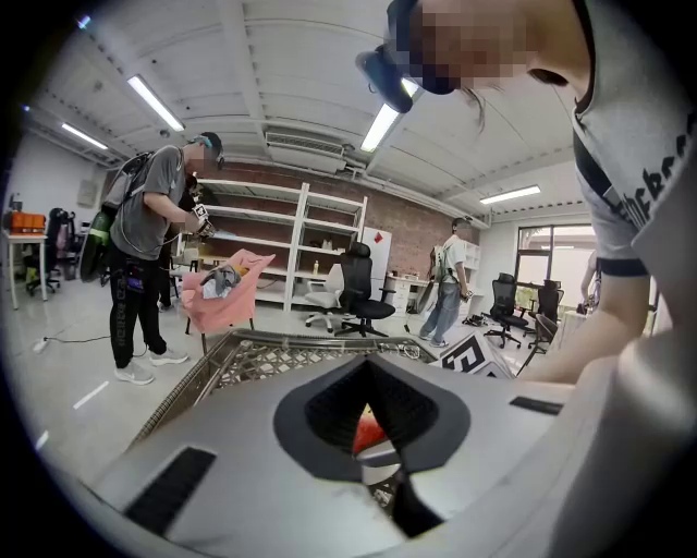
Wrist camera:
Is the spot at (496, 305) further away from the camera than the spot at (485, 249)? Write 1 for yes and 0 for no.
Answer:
0
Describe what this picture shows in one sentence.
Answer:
A wide fisheye view from a gripper shows a room with a brick wall, mostly empty white shelving, wheeled office chairs and several people, one of them leaning in close on the right.
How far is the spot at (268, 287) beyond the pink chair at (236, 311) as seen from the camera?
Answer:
Estimated 154 cm.
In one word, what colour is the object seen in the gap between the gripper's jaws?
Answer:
Red
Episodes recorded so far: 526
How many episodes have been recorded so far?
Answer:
526 episodes
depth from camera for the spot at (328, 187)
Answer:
Roughly 278 cm.
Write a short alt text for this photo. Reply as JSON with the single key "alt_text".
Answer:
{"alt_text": "Fisheye view over a gripper in a bright workroom with people, office chairs and white shelves"}
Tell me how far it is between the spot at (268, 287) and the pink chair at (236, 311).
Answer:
approx 166 cm
